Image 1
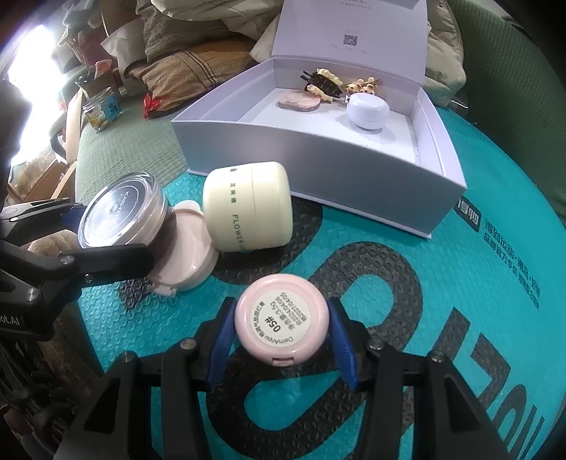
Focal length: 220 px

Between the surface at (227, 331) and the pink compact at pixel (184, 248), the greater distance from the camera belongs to the pink compact at pixel (184, 248).
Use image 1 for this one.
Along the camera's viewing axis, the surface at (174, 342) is 11.6 cm out.
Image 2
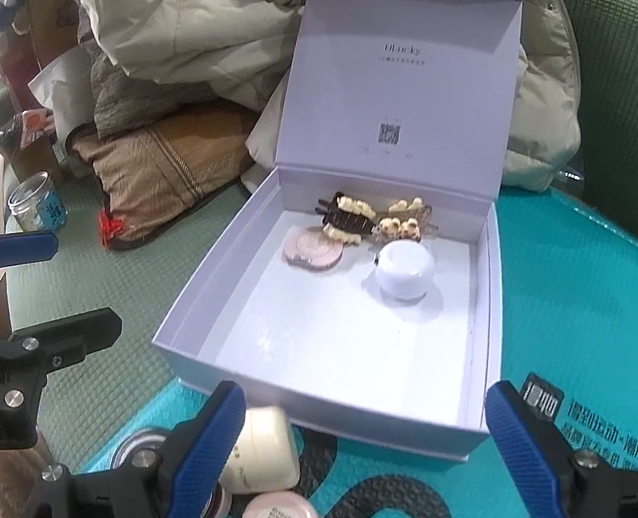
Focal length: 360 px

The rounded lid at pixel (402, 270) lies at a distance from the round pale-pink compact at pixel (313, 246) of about 9.1 cm.
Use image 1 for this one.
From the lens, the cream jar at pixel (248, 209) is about 10.8 cm away.
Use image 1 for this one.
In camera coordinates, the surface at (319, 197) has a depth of 15.5 cm.
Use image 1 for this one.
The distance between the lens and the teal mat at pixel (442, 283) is 12.8 cm.
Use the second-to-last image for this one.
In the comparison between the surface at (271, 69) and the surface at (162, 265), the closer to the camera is the surface at (162, 265).
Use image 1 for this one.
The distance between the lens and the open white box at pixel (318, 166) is 13.1 cm.
